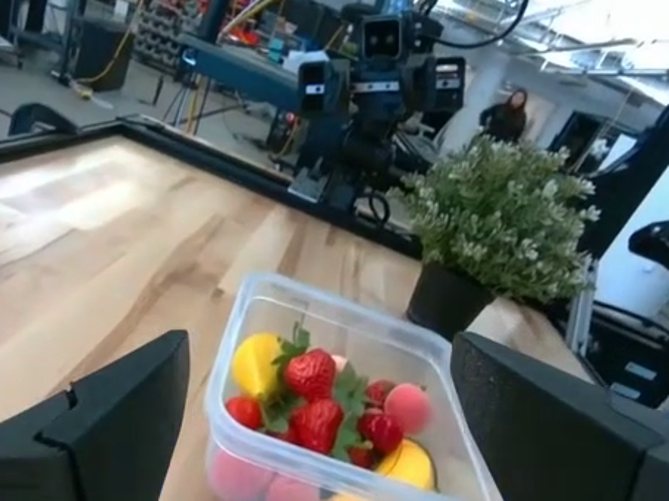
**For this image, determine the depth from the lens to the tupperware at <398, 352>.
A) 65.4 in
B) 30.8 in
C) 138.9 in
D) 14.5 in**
D

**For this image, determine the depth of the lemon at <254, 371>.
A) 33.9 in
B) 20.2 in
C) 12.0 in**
C

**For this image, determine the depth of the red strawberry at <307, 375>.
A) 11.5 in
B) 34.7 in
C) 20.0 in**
A

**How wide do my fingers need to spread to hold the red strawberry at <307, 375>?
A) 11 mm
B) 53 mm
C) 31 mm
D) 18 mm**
C

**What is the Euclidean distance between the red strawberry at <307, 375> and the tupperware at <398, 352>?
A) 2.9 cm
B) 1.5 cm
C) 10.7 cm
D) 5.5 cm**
C

